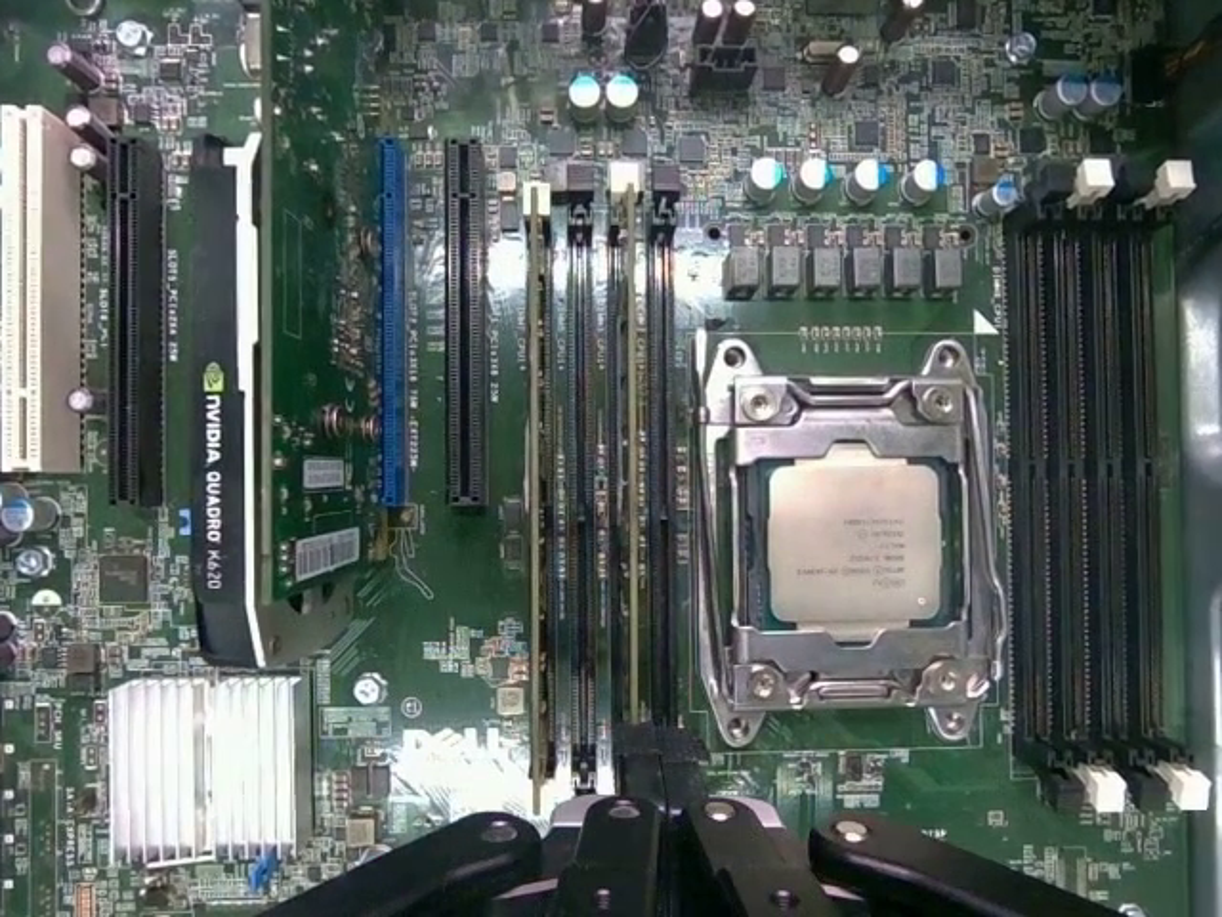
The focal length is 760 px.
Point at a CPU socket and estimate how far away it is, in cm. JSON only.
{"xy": [850, 587], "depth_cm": 18.7}
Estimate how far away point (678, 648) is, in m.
0.190
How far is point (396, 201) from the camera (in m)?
0.186
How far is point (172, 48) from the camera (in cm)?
19.0
